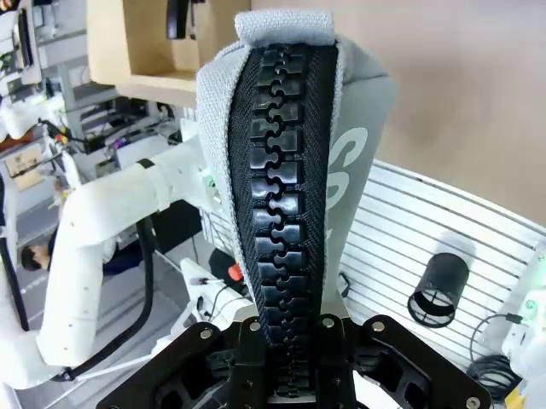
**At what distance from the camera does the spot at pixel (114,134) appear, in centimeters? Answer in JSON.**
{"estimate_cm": 203.4}

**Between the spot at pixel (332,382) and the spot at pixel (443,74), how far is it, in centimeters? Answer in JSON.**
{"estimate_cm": 28.8}

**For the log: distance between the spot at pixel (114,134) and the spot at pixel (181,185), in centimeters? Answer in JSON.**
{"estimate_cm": 179.5}

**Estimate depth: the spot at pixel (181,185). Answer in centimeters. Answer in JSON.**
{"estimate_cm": 61.6}

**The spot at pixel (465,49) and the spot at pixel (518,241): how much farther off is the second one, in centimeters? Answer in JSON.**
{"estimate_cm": 14.9}

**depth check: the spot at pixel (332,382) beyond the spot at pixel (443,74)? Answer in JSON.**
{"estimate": false}

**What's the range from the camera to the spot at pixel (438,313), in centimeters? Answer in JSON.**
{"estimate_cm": 45.1}

